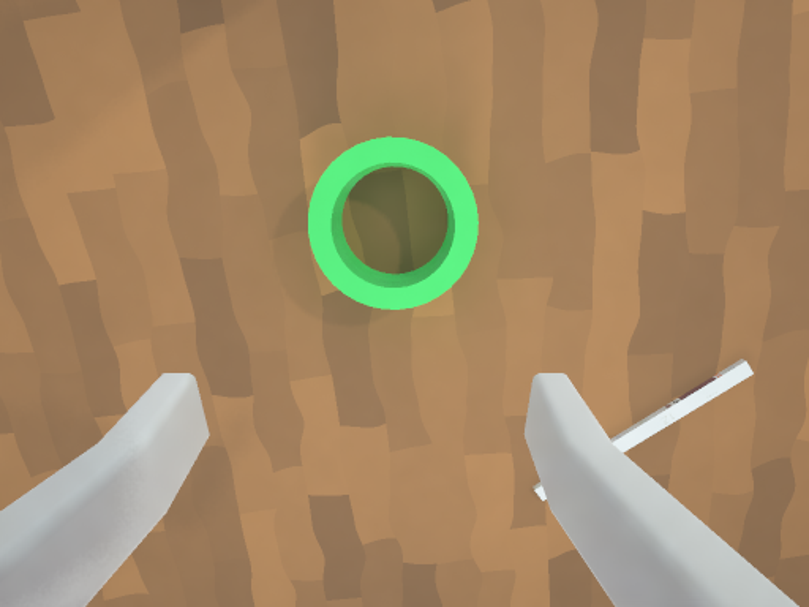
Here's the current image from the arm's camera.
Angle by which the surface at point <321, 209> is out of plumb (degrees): 90
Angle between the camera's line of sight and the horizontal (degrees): 76
